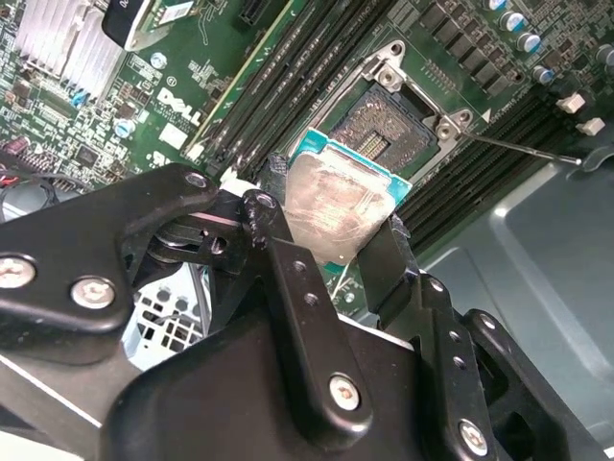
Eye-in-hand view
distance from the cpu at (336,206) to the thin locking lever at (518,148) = 141 mm
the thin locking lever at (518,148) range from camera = 219 mm
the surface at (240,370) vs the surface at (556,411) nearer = the surface at (240,370)
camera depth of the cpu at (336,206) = 142 mm
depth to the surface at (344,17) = 186 mm
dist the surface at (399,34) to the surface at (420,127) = 50 mm
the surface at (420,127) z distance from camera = 215 mm
